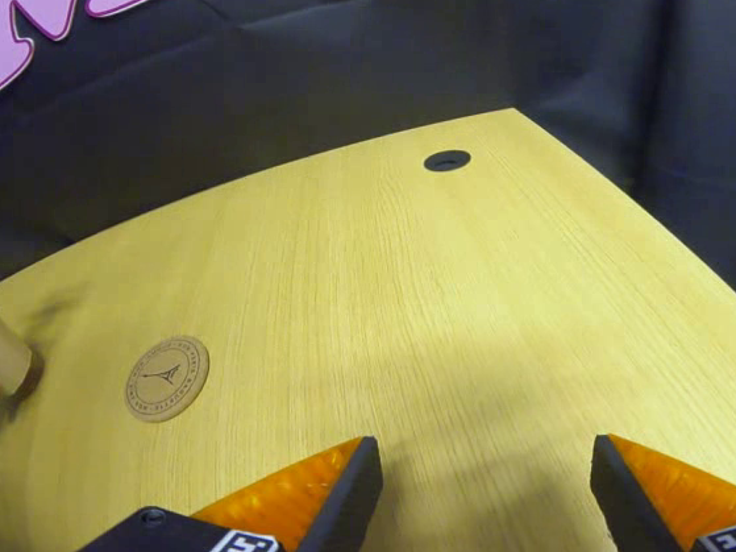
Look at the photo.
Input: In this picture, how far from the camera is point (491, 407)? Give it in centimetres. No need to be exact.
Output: 22
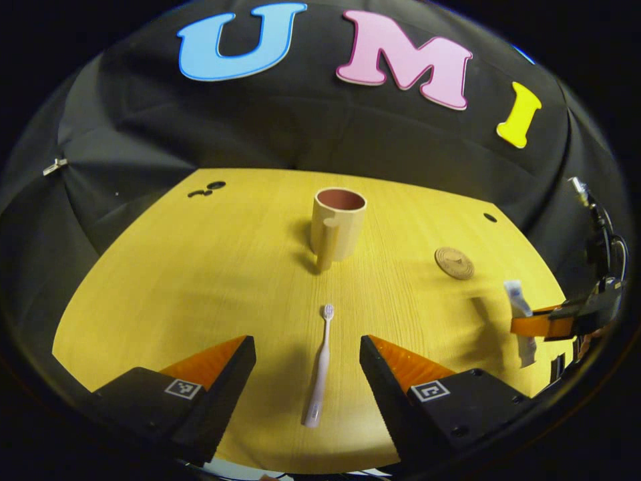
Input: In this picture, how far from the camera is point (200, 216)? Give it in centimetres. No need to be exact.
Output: 39
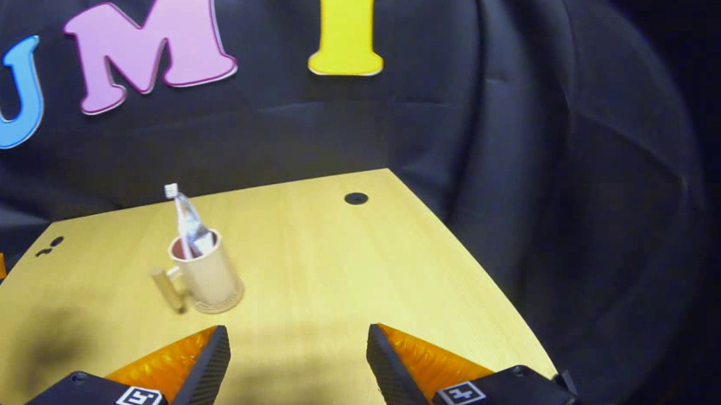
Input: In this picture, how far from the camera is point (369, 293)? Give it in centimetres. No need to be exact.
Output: 38
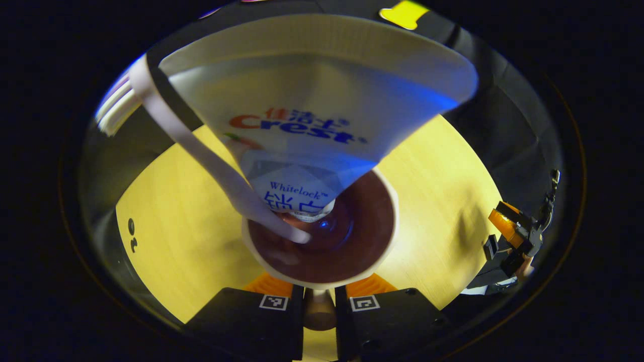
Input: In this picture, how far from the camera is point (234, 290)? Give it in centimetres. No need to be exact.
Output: 6
